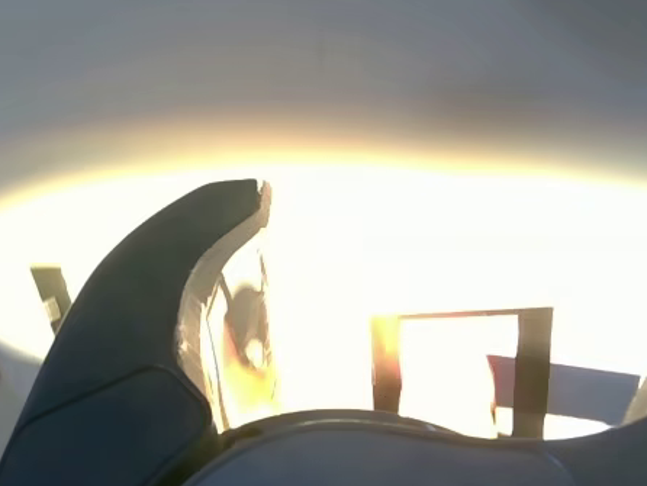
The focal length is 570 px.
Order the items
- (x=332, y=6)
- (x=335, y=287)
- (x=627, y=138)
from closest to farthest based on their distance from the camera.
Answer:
(x=332, y=6), (x=627, y=138), (x=335, y=287)

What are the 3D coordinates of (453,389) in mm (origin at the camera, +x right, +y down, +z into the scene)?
(73, 84, 333)

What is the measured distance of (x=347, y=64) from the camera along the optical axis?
258 mm

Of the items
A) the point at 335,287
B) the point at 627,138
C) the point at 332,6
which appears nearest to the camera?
the point at 332,6

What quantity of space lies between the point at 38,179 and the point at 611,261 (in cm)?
29.8

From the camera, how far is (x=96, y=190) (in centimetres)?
29.1

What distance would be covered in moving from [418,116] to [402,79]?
0.019 m

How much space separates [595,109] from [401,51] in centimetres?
9.0

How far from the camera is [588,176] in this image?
27.6cm

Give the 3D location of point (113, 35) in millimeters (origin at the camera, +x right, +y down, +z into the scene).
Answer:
(-98, -98, 256)

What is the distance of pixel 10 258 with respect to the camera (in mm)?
313

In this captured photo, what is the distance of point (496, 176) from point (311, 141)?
90mm

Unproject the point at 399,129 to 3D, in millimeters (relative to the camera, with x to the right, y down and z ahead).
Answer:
(35, -53, 270)

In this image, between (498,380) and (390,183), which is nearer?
(390,183)

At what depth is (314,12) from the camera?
24.9 centimetres

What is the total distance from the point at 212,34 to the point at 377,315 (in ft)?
0.552

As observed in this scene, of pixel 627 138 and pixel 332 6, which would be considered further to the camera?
pixel 627 138

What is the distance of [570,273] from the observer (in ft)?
0.978

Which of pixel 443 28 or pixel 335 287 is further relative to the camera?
pixel 335 287

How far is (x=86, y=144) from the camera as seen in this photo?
28.0 cm

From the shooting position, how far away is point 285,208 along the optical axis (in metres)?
0.290

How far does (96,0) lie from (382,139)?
0.147m

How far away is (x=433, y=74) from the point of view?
25.8 cm
